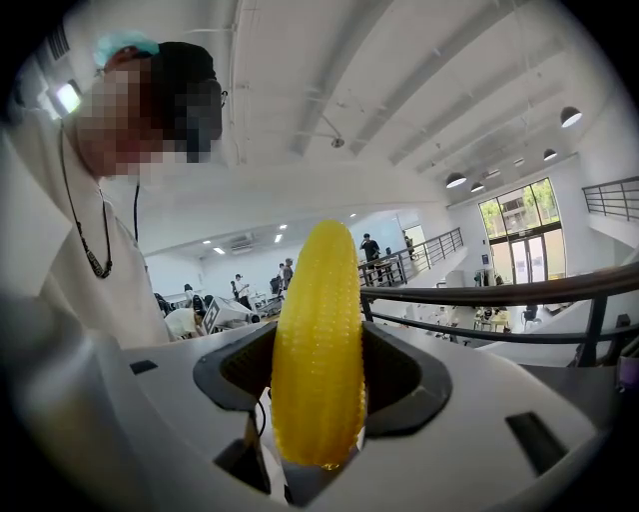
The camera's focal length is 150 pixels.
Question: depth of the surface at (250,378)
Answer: 6 cm

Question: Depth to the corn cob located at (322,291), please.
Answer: 9 cm

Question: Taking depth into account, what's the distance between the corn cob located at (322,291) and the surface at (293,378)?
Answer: 5 cm

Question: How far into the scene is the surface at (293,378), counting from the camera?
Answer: 7 cm

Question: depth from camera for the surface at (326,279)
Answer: 9 cm

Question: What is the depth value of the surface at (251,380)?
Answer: 6 cm

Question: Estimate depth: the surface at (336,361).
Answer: 7 cm

